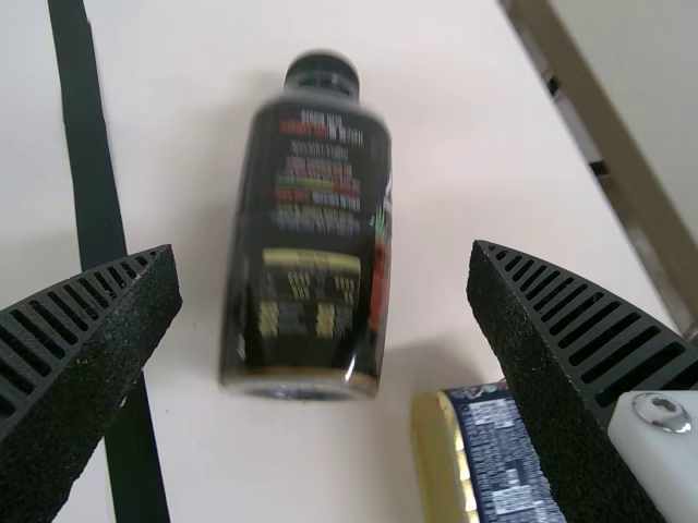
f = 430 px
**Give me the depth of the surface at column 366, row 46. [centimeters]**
29.3 cm.

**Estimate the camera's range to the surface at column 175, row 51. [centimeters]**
25.1 cm.

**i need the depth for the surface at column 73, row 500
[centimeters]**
16.5 cm.

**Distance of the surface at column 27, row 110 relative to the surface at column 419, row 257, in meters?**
0.218 m.

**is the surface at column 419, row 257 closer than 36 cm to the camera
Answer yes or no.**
Yes.

